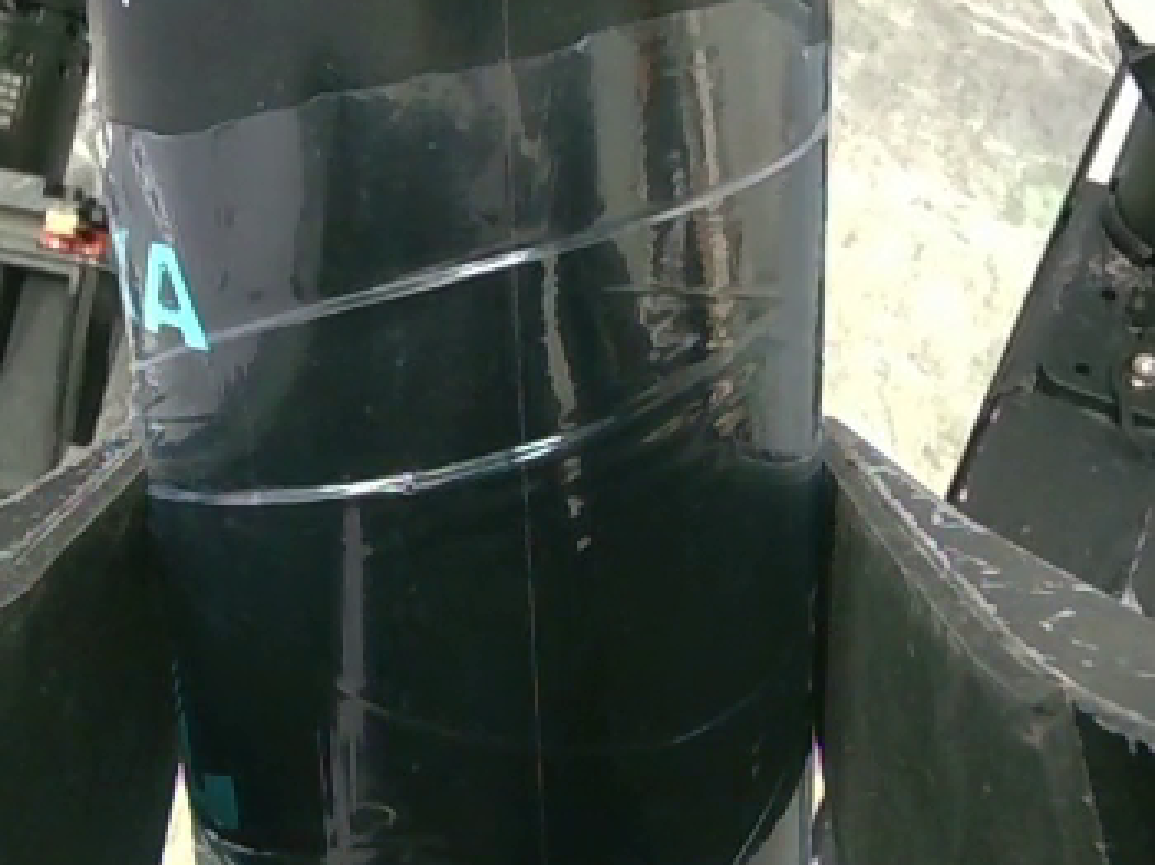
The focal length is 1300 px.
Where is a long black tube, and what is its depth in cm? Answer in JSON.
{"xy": [476, 77], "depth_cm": 8.8}
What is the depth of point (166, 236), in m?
0.097
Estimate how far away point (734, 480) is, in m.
0.106
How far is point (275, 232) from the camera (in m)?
0.092
